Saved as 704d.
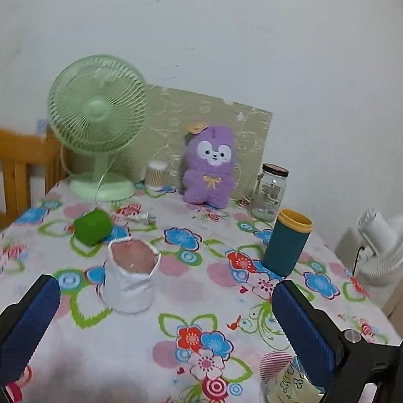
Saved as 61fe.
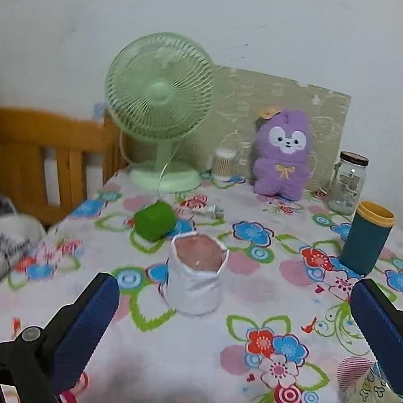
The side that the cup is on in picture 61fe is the right.
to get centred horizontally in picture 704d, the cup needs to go left.
